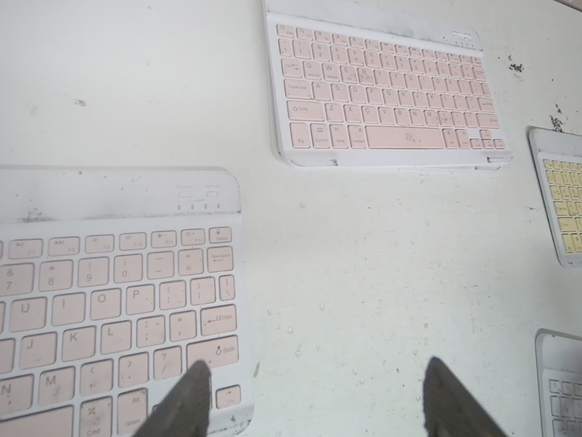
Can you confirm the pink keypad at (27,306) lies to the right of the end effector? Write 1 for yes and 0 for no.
0

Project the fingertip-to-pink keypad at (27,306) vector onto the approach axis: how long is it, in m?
Approximately 0.058 m.

